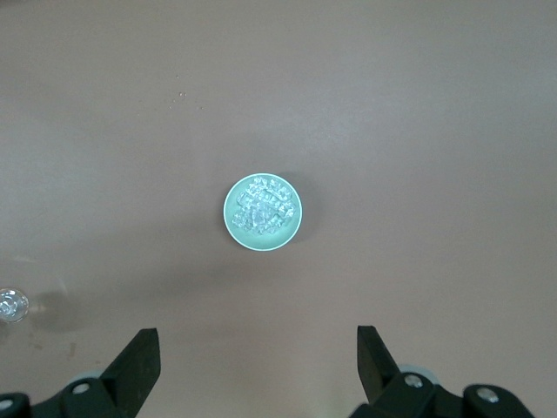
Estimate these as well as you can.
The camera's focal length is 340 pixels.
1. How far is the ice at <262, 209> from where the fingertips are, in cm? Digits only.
43.8
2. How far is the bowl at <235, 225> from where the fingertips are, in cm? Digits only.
43.6
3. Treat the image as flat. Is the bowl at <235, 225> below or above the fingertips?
above
